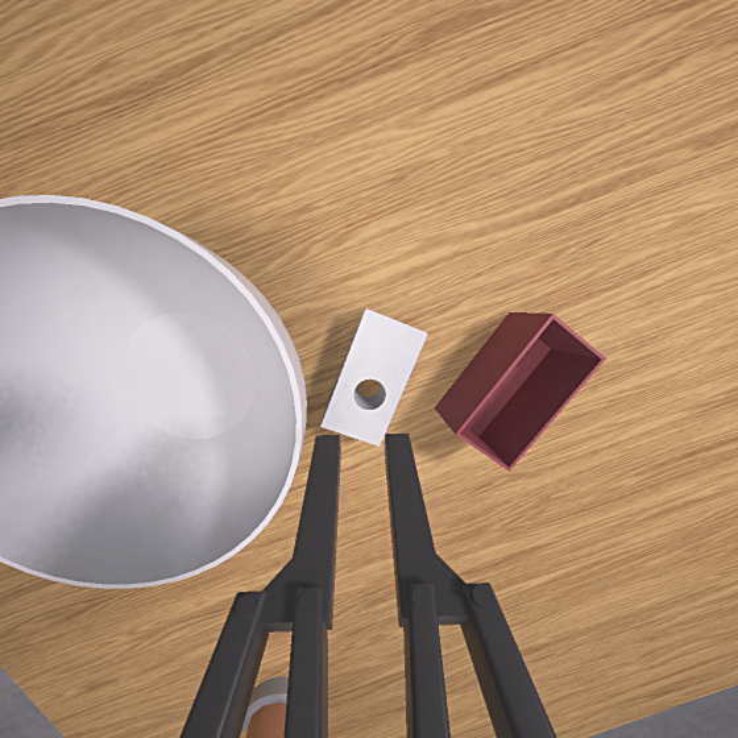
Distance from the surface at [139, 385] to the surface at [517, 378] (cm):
37 centimeters
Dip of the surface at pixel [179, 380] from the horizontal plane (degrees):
0°
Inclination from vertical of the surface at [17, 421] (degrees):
24°
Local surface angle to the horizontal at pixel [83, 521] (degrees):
77°
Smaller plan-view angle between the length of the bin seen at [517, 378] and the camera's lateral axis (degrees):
54°
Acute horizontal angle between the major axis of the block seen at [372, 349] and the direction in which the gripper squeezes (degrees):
68°
